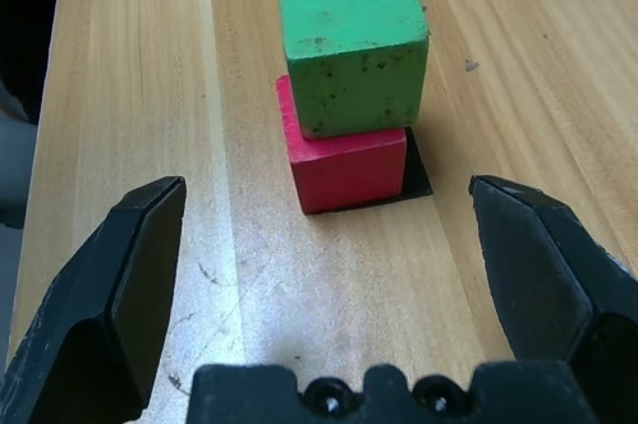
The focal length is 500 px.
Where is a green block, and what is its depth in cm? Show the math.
Location: (354, 27)
Endpoints: (285, 54), (427, 35)
Apparent span = sqrt((427 - 285)^2 + (54 - 35)^2) = 143 px
True span ≈ 3.8 cm
Distance from the camera = focal length * true span / apparent span = 500 * 3.8 / 143 = 13.3 cm
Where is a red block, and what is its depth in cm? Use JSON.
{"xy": [354, 169], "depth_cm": 17.4}
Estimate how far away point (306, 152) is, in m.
0.167
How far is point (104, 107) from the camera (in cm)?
24.1
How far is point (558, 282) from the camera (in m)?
0.083
